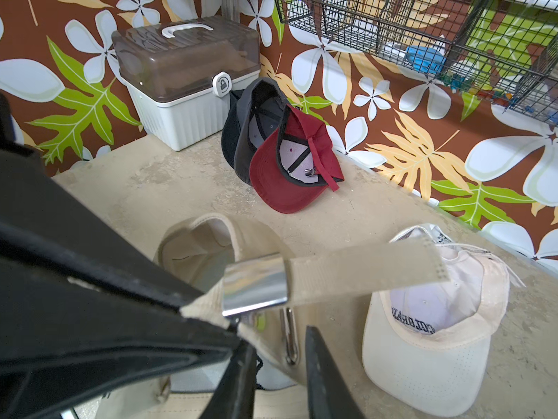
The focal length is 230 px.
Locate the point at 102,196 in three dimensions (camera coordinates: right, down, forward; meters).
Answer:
(-0.382, -0.027, 0.506)

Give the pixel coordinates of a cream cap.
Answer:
[430,347]

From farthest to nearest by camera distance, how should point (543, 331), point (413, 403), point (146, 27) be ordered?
point (146, 27) > point (543, 331) > point (413, 403)

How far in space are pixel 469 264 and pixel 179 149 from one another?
2.215 feet

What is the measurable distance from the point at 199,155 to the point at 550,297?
82.6 centimetres

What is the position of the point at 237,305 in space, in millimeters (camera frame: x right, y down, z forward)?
(-12, 27, 71)

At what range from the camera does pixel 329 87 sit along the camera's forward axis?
651mm

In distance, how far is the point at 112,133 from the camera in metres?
0.634

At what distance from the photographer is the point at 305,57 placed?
649mm

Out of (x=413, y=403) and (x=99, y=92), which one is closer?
(x=413, y=403)

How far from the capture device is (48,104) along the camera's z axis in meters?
0.501

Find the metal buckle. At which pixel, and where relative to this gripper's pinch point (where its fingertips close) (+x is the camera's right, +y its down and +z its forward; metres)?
(255, 288), offset (-0.008, -0.028, -0.023)

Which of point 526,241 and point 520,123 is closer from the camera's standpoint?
point 520,123

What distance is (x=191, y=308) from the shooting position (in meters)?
0.071

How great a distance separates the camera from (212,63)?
560 mm

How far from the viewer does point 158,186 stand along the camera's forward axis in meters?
0.541

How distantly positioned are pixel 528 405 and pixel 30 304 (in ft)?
1.910

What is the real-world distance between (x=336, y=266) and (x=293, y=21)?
62.2 centimetres

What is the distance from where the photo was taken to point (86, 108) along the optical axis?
22.05 inches
